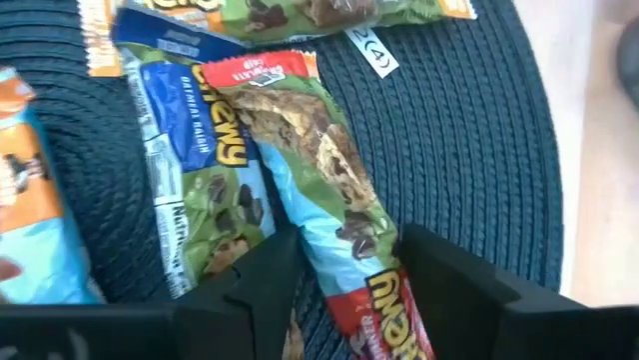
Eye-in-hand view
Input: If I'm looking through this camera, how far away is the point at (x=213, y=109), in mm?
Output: 89
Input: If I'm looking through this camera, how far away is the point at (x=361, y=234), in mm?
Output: 88
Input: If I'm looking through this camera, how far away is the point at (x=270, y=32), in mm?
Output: 100
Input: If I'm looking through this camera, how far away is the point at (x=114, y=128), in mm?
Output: 105
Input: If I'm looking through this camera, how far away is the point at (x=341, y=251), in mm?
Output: 87
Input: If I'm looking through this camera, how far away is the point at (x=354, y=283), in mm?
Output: 87
